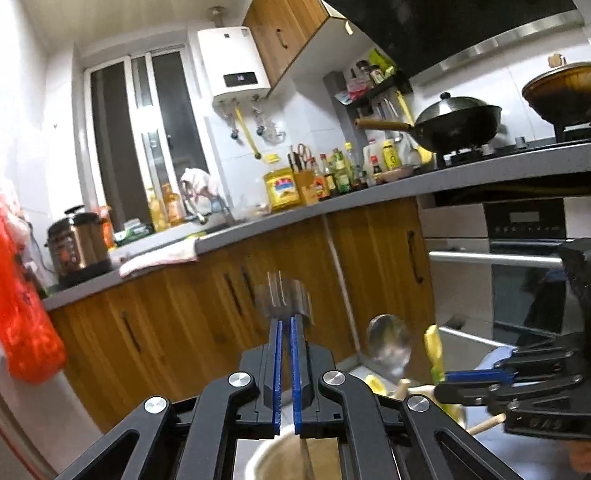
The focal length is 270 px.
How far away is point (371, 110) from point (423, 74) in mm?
406

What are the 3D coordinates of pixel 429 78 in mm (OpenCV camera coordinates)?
(591, -724, 937)

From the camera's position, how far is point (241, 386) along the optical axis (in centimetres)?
7.1

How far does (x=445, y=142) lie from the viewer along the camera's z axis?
73.2 centimetres

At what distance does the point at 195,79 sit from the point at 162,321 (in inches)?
63.03

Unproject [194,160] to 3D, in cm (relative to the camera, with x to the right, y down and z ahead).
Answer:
(-63.2, -51.5, 159.0)

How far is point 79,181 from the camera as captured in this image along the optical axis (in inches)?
40.87

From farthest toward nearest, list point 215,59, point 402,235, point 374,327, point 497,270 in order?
1. point 215,59
2. point 402,235
3. point 497,270
4. point 374,327

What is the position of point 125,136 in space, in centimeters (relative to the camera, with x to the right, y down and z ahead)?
(-106.2, -67.7, 138.1)

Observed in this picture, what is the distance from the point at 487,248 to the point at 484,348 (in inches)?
9.56

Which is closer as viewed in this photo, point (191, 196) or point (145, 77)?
point (191, 196)

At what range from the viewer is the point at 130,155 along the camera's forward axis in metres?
1.399

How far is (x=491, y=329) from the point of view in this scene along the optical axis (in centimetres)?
50.5

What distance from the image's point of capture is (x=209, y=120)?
1451 mm

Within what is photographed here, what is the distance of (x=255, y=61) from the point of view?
139.7cm

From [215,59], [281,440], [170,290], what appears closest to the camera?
[281,440]

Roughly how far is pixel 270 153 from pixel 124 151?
923mm

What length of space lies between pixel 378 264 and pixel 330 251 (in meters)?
0.270

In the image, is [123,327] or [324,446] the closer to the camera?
[324,446]

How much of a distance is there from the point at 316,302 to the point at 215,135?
110.5 cm

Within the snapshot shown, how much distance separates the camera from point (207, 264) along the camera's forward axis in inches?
35.60

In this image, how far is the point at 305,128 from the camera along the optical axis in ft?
4.769

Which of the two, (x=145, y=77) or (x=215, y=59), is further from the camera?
(x=145, y=77)
